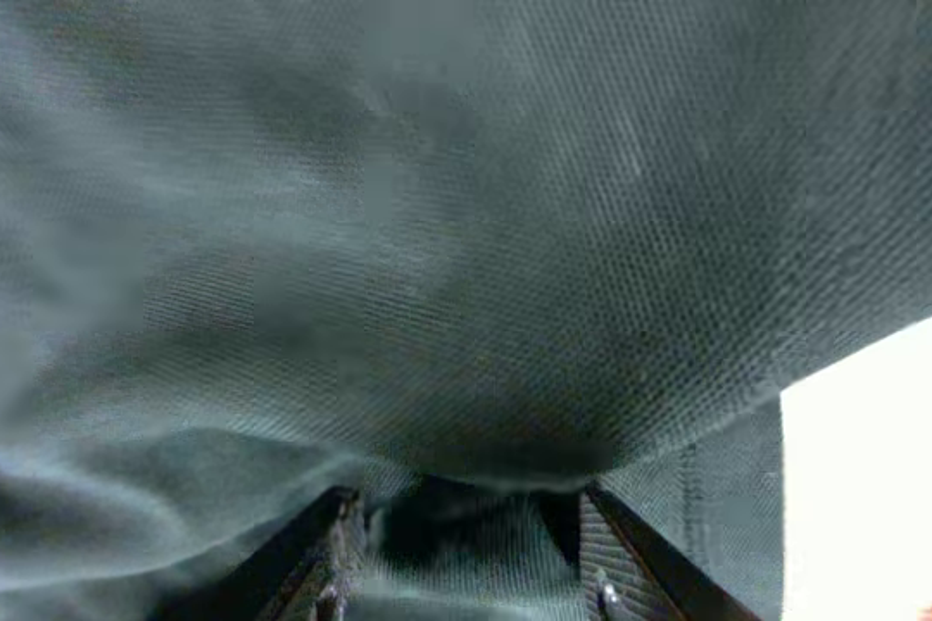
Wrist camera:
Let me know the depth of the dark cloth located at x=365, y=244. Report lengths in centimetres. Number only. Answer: 8.9
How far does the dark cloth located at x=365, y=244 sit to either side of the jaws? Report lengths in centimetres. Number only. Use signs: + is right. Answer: -1.6
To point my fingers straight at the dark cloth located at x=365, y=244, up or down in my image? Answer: up
